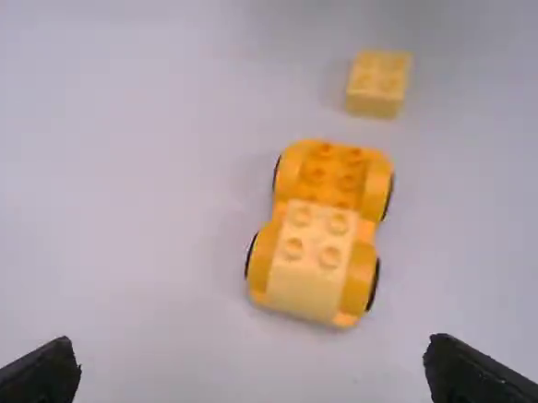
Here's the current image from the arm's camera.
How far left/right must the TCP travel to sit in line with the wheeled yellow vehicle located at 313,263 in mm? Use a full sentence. The lateral offset of the wheeled yellow vehicle located at 313,263 from the gripper fingertips is 26 millimeters right.
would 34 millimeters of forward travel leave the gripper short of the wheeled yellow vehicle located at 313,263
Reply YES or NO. YES.
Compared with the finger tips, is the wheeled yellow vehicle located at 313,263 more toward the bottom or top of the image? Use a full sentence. The wheeled yellow vehicle located at 313,263 is nearer the top of the image than the finger tips.
